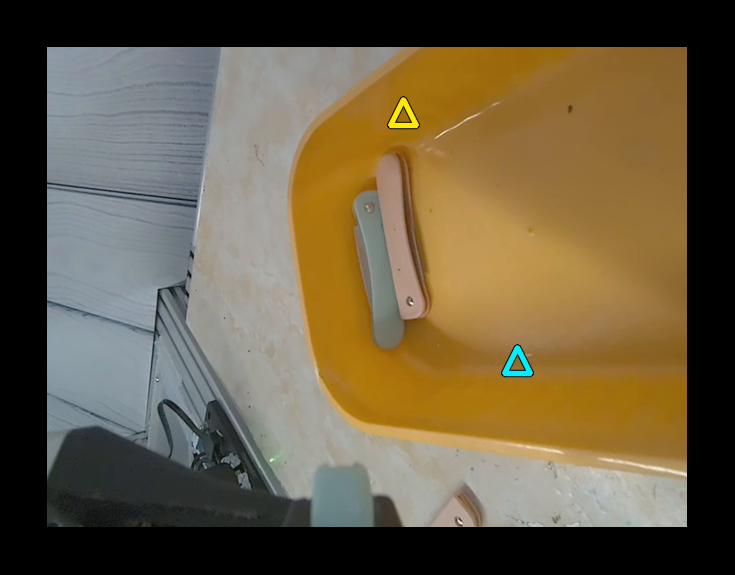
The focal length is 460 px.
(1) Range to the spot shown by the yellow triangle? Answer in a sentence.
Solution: From where the picture was taken, the spot shown by the yellow triangle is about 24.8 cm away.
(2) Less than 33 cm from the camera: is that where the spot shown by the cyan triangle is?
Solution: yes
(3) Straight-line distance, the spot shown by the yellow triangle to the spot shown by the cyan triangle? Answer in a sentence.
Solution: Measured point to point, the spot shown by the yellow triangle and the spot shown by the cyan triangle are 13.9 cm apart.
